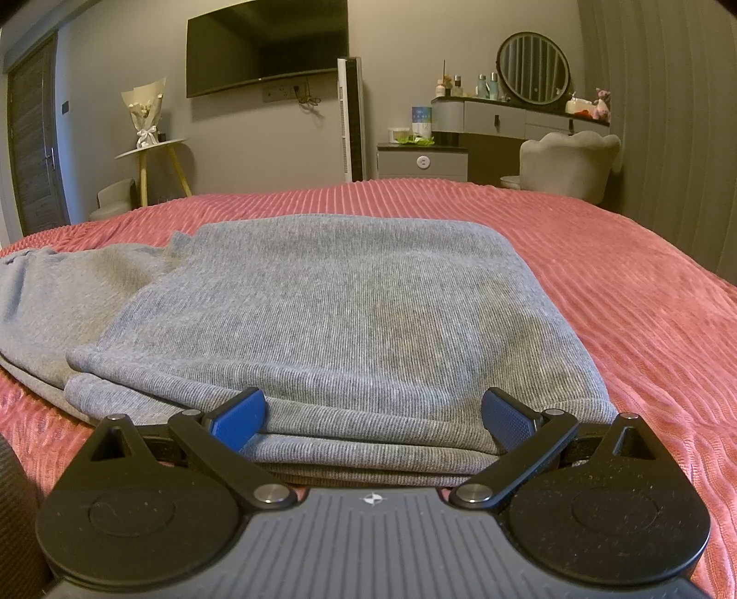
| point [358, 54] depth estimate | 1.44 m |
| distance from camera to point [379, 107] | 1.58 m |
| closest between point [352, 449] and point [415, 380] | Point [352, 449] |
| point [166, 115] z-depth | 1.58 m |
